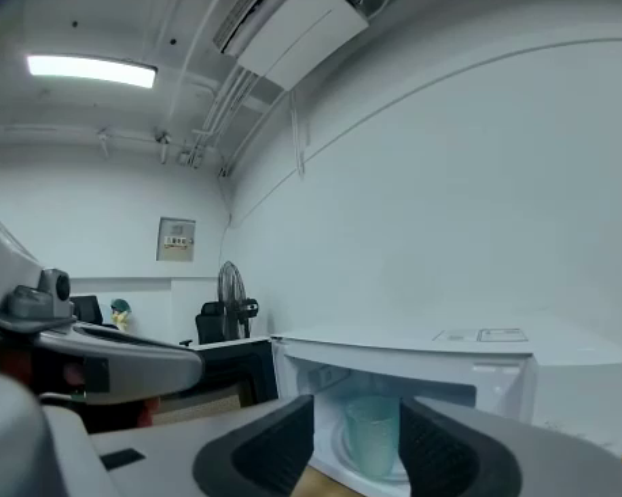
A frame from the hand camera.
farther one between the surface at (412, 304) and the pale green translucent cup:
The surface at (412, 304).
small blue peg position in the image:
Not in this picture.
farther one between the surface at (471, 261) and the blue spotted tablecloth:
Not in this picture.
